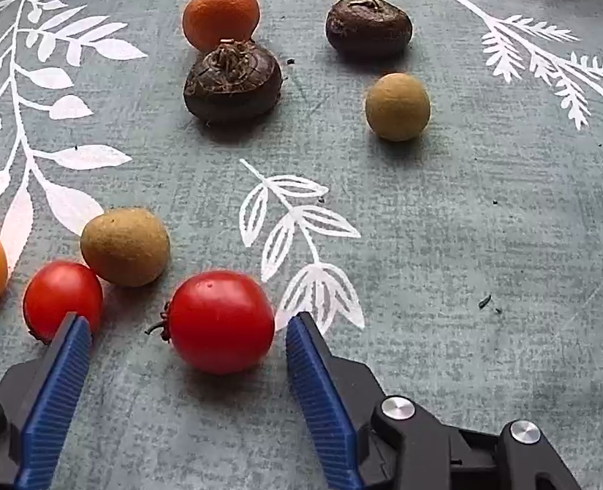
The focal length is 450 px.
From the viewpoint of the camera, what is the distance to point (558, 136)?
168mm

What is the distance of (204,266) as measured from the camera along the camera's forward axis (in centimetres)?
14.6

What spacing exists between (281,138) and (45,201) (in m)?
0.103

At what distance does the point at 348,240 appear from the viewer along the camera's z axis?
0.486 feet

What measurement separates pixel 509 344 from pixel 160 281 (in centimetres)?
11.4

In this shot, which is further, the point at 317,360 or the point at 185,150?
the point at 185,150

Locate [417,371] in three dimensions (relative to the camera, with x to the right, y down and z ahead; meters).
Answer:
(0.035, 0.036, 0.124)

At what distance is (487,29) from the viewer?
20.9 cm

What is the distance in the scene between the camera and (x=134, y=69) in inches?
8.39

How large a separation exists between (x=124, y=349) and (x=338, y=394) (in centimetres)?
7.5

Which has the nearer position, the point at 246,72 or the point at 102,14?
the point at 246,72

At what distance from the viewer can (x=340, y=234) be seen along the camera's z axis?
150 millimetres

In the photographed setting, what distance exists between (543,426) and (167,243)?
0.431 feet

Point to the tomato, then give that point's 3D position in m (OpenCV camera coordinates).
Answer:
(221, 322), at (-0.020, 0.020, 0.112)

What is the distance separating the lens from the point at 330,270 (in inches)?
5.62

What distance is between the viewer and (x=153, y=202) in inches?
6.43

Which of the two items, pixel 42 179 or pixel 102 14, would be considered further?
pixel 102 14

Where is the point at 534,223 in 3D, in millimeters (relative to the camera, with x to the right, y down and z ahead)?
(86, -6, 147)
